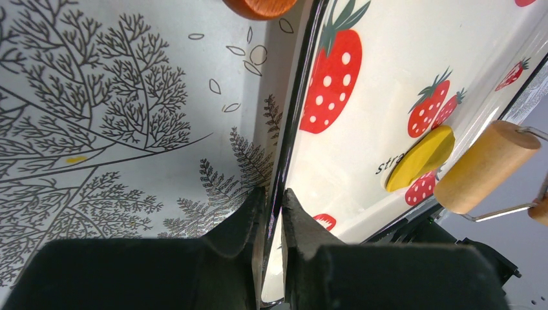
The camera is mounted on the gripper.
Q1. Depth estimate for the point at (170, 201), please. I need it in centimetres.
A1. 11.5 cm from the camera.

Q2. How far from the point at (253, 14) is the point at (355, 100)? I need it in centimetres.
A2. Best guess: 9.0 cm.

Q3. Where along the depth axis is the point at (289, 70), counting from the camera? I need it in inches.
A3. It's 4.4 in away.

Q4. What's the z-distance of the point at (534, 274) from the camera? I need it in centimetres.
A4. About 65.2 cm from the camera.

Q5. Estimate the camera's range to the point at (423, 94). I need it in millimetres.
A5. It's about 196 mm away.

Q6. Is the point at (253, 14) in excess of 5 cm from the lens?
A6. yes

